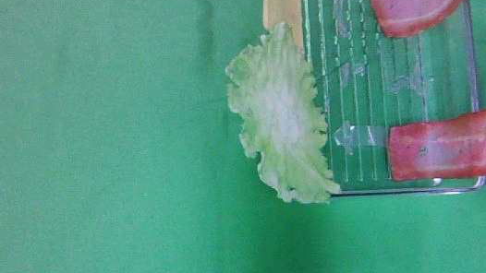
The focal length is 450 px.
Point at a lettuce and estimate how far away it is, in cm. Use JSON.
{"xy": [272, 90], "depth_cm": 26.9}
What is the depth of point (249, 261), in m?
0.327
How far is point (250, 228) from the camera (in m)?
0.329
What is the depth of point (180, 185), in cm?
32.6
